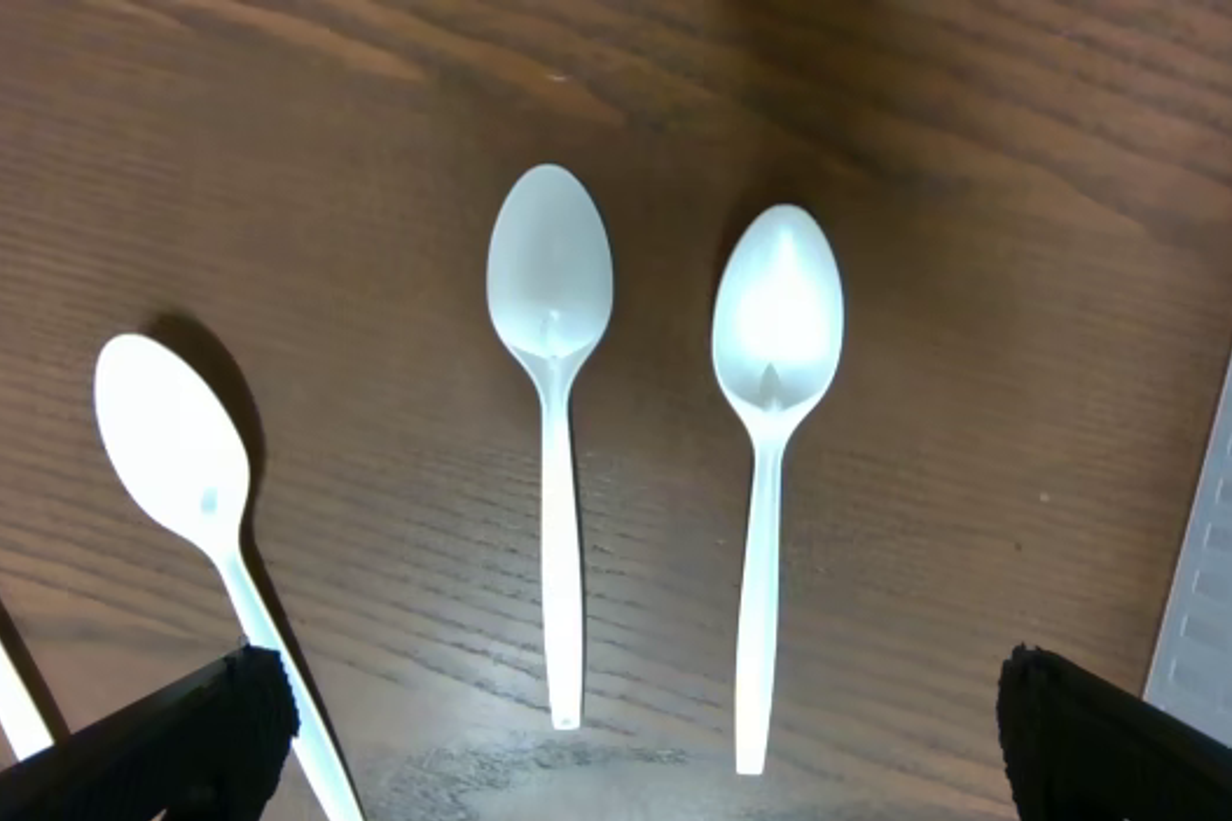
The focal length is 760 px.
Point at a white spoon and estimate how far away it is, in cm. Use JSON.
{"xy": [548, 246], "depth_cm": 22.3}
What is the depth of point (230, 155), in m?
0.230
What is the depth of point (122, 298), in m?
0.231
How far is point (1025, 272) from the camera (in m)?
0.230
